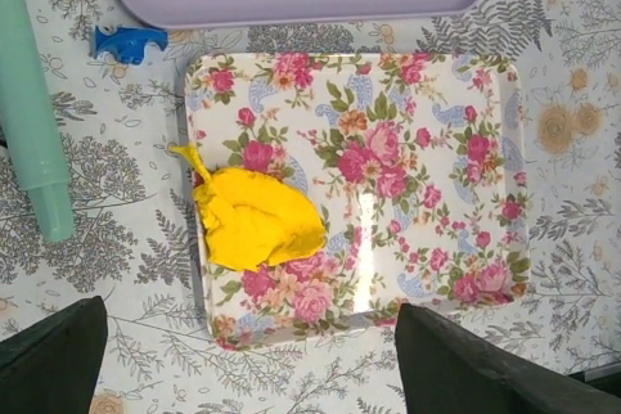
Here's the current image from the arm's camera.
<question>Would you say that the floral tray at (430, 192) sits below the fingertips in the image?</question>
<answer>No.</answer>
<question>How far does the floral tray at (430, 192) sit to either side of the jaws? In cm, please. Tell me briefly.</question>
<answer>Estimate: 14.7 cm to the right.</answer>
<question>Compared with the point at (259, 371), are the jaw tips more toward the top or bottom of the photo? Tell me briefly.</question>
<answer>The jaw tips are closer to the top edge than the point at (259, 371).</answer>
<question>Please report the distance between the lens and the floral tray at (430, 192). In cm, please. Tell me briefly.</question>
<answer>46.3 cm or so.</answer>
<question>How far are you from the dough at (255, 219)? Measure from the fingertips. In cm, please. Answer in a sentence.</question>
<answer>Distance is 25.1 cm.</answer>
